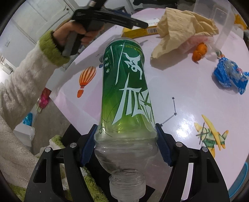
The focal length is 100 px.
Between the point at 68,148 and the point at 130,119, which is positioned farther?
the point at 130,119

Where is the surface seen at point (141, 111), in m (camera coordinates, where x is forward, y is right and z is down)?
(0.092, 0.014, 0.009)

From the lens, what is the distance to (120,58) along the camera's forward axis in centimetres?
11.5

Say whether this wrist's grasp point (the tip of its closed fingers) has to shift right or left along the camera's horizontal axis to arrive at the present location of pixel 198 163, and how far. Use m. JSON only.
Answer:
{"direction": "right", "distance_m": 0.056}

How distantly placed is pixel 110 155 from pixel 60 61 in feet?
0.685

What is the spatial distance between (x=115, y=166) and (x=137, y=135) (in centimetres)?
3.8

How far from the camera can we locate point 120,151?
0.074 metres

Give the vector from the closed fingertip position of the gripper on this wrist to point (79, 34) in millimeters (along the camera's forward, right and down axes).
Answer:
(6, -94, -169)

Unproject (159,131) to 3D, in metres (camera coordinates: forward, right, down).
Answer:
(0.092, 0.033, 0.029)

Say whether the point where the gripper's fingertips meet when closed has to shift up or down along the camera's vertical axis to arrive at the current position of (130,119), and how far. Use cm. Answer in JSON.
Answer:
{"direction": "up", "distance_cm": 2.2}

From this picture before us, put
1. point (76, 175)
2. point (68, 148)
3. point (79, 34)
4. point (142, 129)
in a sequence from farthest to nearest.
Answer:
1. point (79, 34)
2. point (142, 129)
3. point (68, 148)
4. point (76, 175)

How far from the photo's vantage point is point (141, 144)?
0.077 meters

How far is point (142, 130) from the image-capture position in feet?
0.272

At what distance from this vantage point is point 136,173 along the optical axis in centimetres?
7.5

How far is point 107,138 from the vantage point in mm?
79

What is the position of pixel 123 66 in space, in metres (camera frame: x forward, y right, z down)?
(0.111, -0.005, -0.044)

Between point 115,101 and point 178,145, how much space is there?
0.234 feet

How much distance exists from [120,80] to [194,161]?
107mm

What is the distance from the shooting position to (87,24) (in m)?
0.120

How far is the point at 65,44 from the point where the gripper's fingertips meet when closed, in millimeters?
197

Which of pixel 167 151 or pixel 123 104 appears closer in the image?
pixel 167 151

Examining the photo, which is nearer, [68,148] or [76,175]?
[76,175]

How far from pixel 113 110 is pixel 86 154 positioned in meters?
0.048

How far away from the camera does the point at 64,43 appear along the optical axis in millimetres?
133

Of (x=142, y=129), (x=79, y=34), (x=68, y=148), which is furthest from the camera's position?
(x=79, y=34)

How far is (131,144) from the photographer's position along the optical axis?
2.96 inches
